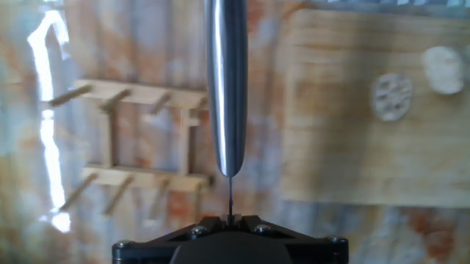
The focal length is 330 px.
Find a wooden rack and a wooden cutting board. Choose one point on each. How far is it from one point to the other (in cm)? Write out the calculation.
Wooden rack: pixel (106, 173), depth ≈ 42.1 cm
Wooden cutting board: pixel (361, 160), depth ≈ 41.5 cm
Difference across the image ≈ 32.1 cm
Depth difference = 42.1 - 41.5 = 0.6 cm
Straight-line distance = √(difference across the image² + depth difference²) = √(32.1² + 0.6²) = 32.1 cm
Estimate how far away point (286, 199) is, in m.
0.450
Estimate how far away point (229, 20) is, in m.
0.130
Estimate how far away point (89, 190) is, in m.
0.440
